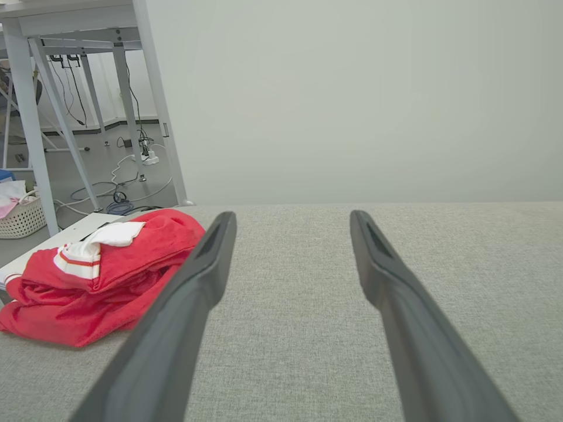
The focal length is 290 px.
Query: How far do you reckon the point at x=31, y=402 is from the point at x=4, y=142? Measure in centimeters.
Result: The straight-line distance between the point at x=31, y=402 and the point at x=4, y=142 is 241.8 centimetres.
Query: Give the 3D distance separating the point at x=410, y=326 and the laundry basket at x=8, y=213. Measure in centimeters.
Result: The distance separating the point at x=410, y=326 and the laundry basket at x=8, y=213 is roughly 145.1 centimetres.
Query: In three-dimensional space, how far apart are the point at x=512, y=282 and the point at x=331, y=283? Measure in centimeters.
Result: The 3D distance between the point at x=512, y=282 and the point at x=331, y=283 comes to 18.8 centimetres.
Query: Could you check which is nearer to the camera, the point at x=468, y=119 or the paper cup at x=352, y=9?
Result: This photo doesn't show any paper cup.
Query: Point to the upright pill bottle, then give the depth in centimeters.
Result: I'd need a view that shows the upright pill bottle, and this one doesn't.
